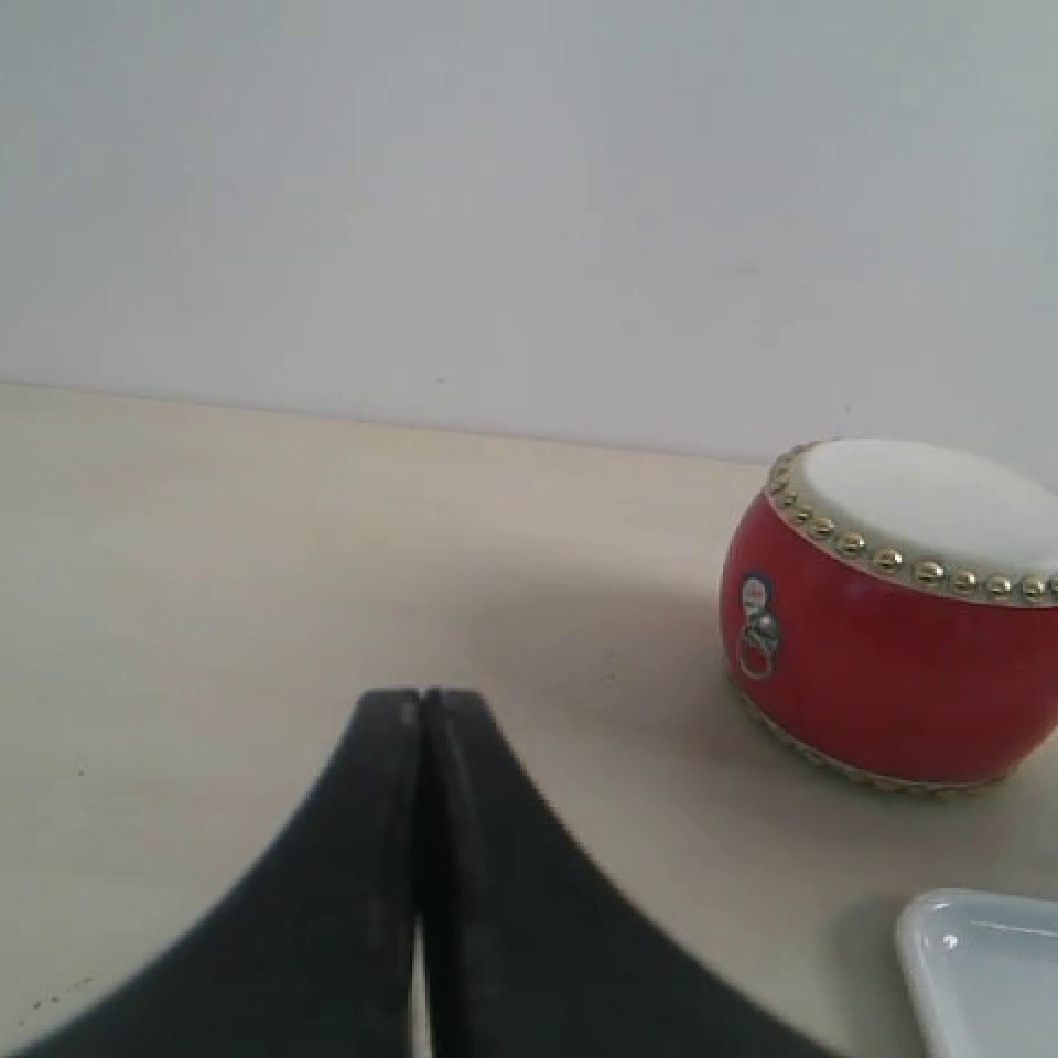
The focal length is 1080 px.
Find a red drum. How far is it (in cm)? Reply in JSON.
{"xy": [913, 589], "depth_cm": 38.9}
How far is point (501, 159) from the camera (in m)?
0.64
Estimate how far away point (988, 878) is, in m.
0.40
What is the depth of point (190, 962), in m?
0.07
